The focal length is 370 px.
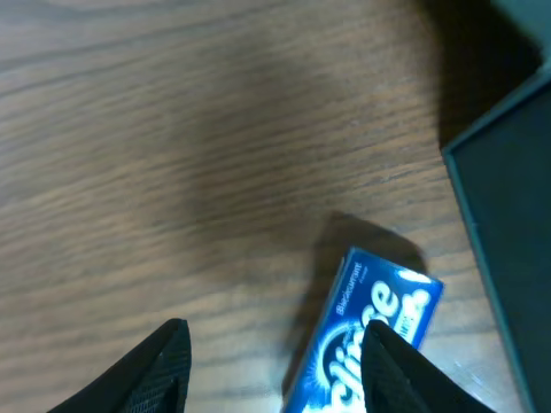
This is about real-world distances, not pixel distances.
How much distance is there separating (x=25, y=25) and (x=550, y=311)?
0.266 m

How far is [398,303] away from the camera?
0.458 feet

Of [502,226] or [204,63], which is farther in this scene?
[204,63]

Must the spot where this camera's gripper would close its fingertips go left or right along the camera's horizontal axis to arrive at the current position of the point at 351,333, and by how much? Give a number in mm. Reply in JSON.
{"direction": "right", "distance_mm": 30}

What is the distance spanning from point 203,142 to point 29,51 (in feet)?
0.355

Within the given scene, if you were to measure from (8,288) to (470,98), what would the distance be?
237mm

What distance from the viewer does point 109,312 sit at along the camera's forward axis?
0.577 ft

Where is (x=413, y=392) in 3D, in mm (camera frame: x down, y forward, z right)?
(31, 61, 23)

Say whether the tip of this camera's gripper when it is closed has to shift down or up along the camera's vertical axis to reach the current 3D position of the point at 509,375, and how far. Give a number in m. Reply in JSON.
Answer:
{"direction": "down", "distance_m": 0.037}

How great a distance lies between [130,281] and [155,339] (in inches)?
4.19

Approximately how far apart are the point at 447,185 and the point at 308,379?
0.101 metres

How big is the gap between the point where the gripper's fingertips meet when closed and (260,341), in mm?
77

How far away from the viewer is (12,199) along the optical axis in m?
0.186

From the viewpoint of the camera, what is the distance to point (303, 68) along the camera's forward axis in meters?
0.175

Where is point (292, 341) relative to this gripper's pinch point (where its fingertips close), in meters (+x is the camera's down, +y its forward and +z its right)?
(0.026, 0.071, 0.009)

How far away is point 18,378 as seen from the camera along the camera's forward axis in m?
0.178

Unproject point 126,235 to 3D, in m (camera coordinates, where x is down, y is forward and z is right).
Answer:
(0.014, 0.178, -0.071)

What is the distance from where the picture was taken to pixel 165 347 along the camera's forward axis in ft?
0.251

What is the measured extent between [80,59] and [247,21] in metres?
0.087

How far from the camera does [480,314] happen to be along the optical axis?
158 mm

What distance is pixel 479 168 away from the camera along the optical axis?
0.140m

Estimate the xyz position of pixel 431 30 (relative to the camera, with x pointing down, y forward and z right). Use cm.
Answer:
(-8.1, 17.0, 7.1)

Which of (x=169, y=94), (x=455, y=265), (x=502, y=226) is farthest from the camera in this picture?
(x=169, y=94)

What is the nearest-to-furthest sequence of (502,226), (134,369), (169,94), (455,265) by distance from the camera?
(134,369)
(502,226)
(455,265)
(169,94)

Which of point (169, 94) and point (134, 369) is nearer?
point (134, 369)

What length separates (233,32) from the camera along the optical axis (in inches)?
7.09

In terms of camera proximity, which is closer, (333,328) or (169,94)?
(333,328)
